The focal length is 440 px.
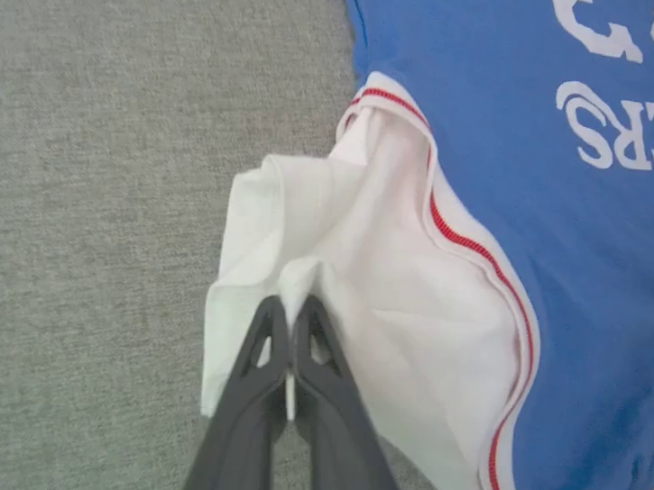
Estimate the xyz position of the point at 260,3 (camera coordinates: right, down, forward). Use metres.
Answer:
(-0.026, -0.095, 0.177)

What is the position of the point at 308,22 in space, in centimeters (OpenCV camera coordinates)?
(-0.8, -8.9, 18.1)

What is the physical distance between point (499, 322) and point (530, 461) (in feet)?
0.164

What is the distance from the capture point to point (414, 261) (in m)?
0.148

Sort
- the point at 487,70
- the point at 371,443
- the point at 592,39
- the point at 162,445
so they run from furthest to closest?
the point at 592,39 > the point at 487,70 > the point at 162,445 > the point at 371,443

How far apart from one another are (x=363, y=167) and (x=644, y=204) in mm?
143

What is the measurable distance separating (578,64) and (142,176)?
205 mm

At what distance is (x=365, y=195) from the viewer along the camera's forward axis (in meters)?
0.142

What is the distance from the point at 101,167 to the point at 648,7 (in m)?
0.307

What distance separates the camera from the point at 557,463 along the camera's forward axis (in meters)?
0.150

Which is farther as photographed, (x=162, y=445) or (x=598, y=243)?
(x=598, y=243)

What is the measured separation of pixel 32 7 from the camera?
0.144 meters

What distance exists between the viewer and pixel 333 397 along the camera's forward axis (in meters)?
0.073

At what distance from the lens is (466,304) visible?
0.146 metres

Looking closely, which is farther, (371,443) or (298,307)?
(298,307)

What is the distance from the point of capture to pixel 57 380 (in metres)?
0.113

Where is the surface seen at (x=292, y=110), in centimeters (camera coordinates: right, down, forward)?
(-1.2, -4.9, 16.3)

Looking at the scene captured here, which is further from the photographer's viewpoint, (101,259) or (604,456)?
(604,456)

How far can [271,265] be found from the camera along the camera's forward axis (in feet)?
0.395

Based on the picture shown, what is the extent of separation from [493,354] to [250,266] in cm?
8.7

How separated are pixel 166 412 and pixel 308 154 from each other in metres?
0.097

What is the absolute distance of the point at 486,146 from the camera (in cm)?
17.9

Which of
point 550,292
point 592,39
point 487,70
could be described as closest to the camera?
point 550,292
